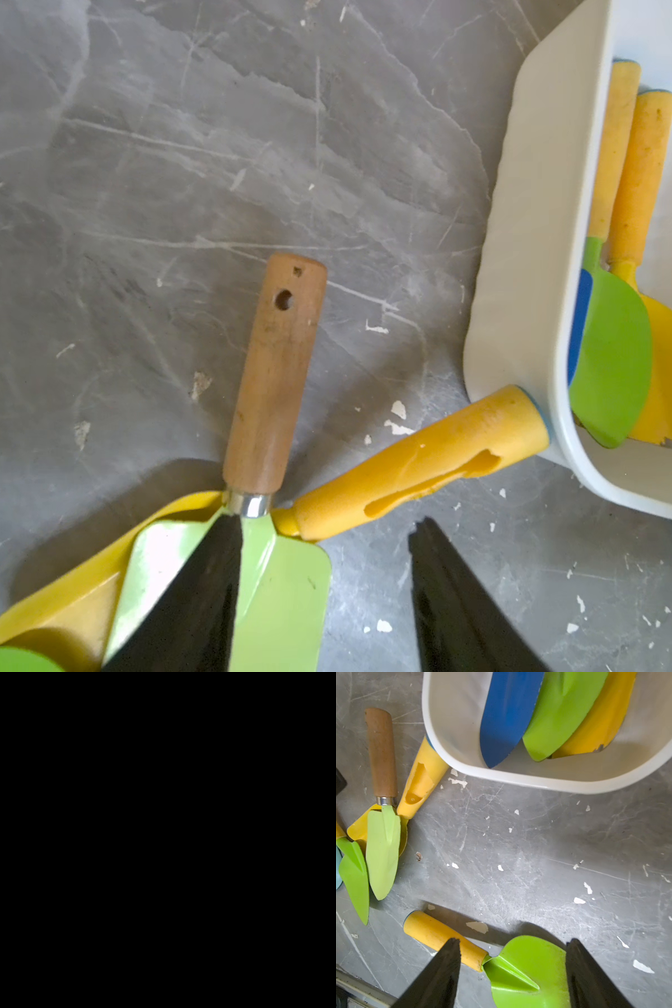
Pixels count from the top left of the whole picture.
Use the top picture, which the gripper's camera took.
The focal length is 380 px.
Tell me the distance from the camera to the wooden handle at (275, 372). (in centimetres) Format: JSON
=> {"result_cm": 12.9}
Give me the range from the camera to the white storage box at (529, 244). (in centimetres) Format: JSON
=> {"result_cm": 17.2}
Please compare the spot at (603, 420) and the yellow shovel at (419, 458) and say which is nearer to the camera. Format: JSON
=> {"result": "yellow shovel at (419, 458)"}
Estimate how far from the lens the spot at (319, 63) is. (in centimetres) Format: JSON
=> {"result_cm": 17.5}
